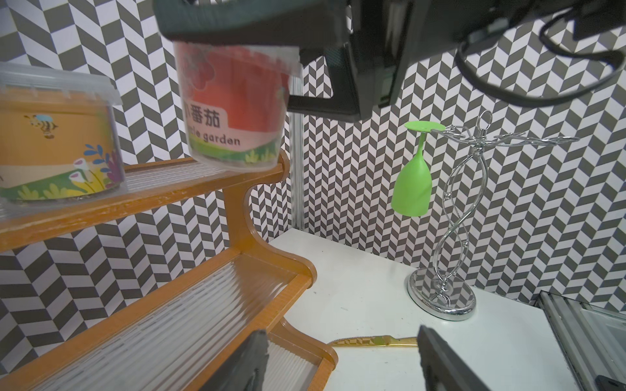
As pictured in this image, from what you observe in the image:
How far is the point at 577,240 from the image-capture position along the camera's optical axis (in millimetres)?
459

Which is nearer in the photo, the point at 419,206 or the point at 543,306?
the point at 419,206

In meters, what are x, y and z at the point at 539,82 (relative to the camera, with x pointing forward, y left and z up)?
(0.411, -0.397, 0.222)

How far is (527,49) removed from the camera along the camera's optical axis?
40.3 centimetres

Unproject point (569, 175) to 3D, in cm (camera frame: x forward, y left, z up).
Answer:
(43.4, -48.2, 6.1)

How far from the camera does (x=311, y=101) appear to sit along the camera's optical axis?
0.165 metres

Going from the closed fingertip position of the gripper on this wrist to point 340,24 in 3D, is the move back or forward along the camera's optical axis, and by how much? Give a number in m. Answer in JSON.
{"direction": "back", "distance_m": 0.021}

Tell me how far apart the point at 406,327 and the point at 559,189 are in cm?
41.3

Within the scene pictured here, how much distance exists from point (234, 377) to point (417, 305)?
483 millimetres

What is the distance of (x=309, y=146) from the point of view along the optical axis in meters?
0.681

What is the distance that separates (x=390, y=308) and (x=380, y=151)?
1.185 feet

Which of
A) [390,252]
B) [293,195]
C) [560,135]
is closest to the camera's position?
[560,135]

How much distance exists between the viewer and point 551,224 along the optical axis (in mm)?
469

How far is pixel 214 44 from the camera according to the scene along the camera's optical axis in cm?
8.9

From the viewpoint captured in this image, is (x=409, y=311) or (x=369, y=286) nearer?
(x=409, y=311)

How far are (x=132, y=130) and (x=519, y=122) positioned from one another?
719 millimetres

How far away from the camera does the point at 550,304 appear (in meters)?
0.471

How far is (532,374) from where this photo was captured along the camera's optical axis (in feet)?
1.172

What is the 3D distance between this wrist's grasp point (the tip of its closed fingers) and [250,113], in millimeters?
108

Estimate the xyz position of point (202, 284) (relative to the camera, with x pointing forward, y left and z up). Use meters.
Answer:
(0.265, 0.153, -0.089)

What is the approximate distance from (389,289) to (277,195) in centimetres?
40.0

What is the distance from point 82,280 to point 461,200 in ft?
2.451

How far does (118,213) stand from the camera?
0.127 m

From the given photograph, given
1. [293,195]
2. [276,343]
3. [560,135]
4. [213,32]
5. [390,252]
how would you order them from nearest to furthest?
1. [213,32]
2. [276,343]
3. [560,135]
4. [390,252]
5. [293,195]

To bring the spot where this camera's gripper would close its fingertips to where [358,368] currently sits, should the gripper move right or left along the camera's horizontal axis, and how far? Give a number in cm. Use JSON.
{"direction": "right", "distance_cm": 4.9}

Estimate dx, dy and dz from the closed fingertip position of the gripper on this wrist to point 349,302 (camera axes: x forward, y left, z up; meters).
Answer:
(0.376, -0.046, -0.144)

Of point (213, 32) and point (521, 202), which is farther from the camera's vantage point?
point (521, 202)
